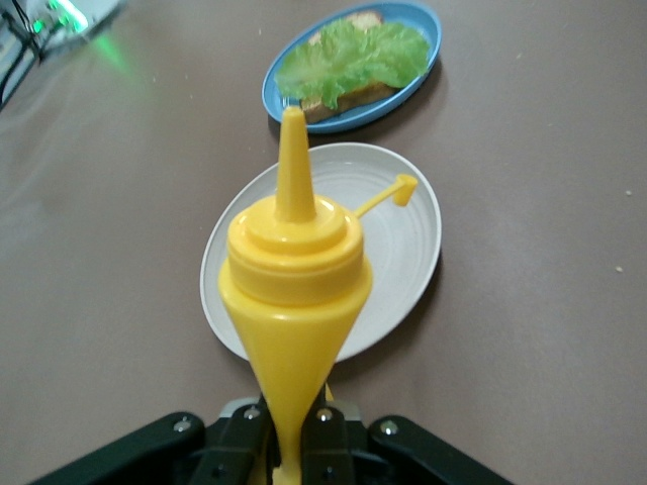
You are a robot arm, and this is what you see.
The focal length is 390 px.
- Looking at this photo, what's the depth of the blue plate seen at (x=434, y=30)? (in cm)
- Approximately 38.9 cm
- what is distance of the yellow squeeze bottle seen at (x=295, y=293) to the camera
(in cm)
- Approximately 10.1 cm
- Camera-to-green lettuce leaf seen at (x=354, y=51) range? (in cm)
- Approximately 39.4 cm
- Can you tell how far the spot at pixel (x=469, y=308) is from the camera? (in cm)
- Approximately 25.9 cm
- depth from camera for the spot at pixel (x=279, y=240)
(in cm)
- Approximately 10.0 cm
